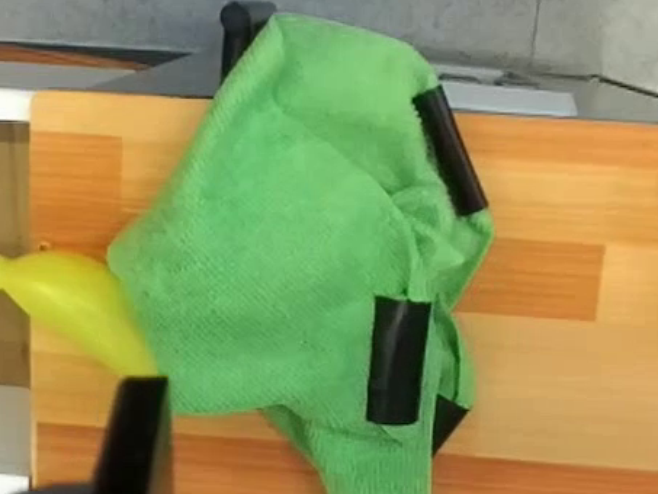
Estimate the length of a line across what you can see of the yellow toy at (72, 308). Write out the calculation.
Real size ≈ 3.4 cm
Opposite edges: (55, 337), (100, 262)
Apparent size = √((100 − 55)² + (337 − 262)²) = 87 px
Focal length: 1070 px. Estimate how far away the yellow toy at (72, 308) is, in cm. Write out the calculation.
Distance = focal length × real size ÷ apparent size = 1070 × 3.4 ÷ 87 = 41.8 cm
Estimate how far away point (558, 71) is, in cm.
91.3
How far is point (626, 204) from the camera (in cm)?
39.8
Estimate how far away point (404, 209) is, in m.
0.374
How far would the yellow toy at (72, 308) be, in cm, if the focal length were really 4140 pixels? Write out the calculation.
Distance = focal length × real size ÷ apparent size = 4140 × 3.4 ÷ 87 = 161.8 cm
